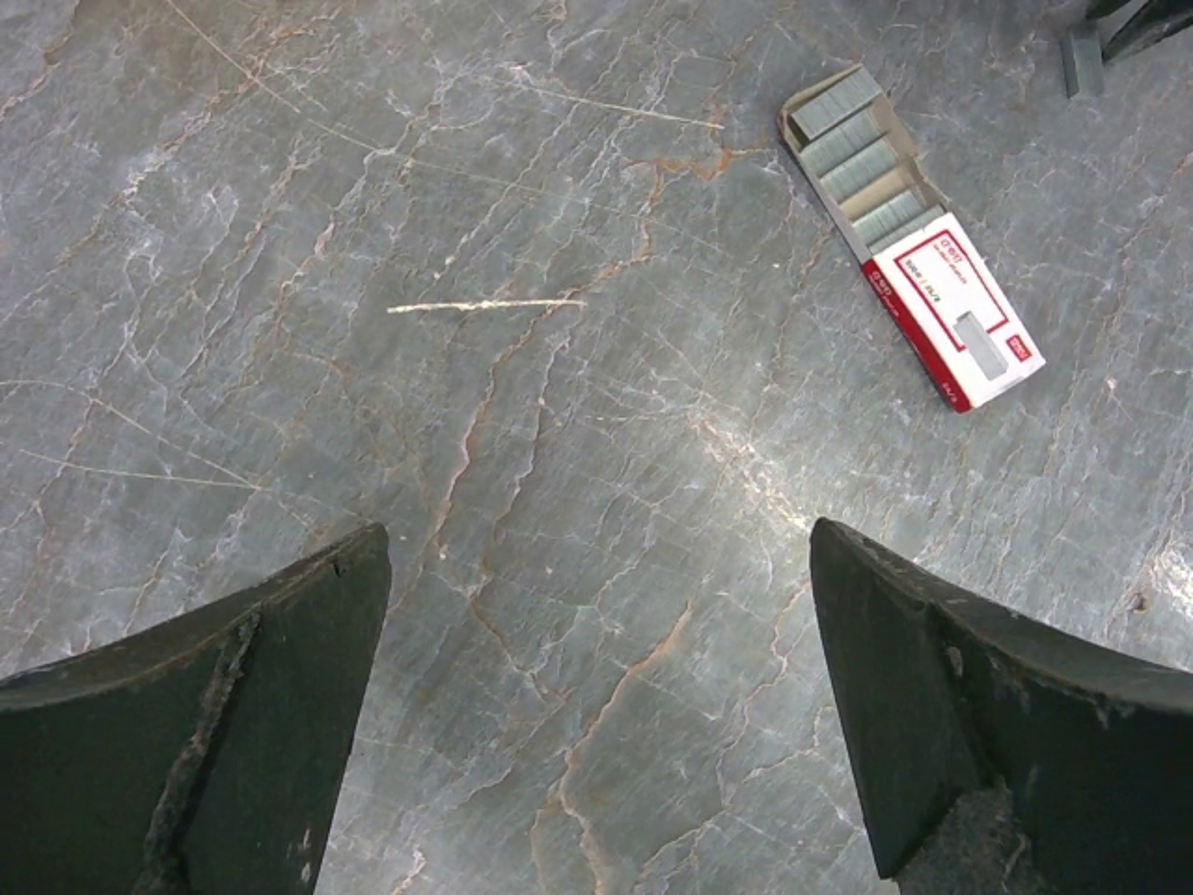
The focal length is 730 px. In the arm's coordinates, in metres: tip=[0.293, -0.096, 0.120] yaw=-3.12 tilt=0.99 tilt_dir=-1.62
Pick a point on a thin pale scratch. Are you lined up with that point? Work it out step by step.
Thin pale scratch: at (532, 302)
Spot straight below the gripper: (565, 540)
Error right in the picture ≈ -0.012 m
Error up in the picture ≈ 0.085 m
Picture right, in the arm's axes = (cos(yaw), sin(yaw)) = (cos(-3.12), sin(-3.12)) = (-1.000, -0.022)
Picture up, in the arm's axes = (-sin(yaw), cos(yaw)) = (0.022, -1.000)
Move = error right · picture right + error up · picture up = -0.012 · (-1.000, -0.022) + 0.085 · (0.022, -1.000) = (0.014, -0.085) m
Target = tip + move = (0.293, -0.096) + (0.014, -0.085) = (0.307, -0.181) m
Length of the move = √(0.014² + (-0.085)²) = 0.086 m
Lined up (within 0.02 m)? 0.086 ≥ 0.02, so no
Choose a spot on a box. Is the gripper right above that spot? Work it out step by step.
Box: at (847, 138)
Spot straight below the gripper: (565, 540)
Error right in the picture ≈ 0.111 m
Error up in the picture ≈ 0.156 m
Picture right, in the arm's axes = (cos(yaw), sin(yaw)) = (cos(-3.12), sin(-3.12)) = (-1.000, -0.022)
Picture up, in the arm's axes = (-sin(yaw), cos(yaw)) = (0.022, -1.000)
Move = error right · picture right + error up · picture up = 0.111 · (-1.000, -0.022) + 0.156 · (0.022, -1.000) = (-0.108, -0.158) m
Target = tip + move = (0.293, -0.096) + (-0.108, -0.158) = (0.185, -0.254) m
Length of the move = √((-0.108)² + (-0.158)²) = 0.191 m
Lined up (within 0.02 m)? 0.191 ≥ 0.02, so no
